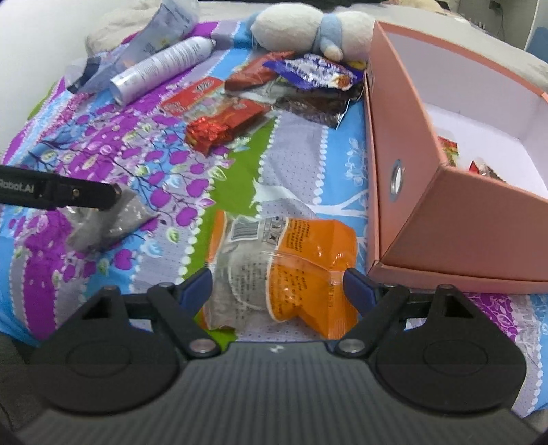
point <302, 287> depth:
13 centimetres
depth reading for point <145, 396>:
4 centimetres
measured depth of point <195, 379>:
4 centimetres
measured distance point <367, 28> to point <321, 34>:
8 centimetres
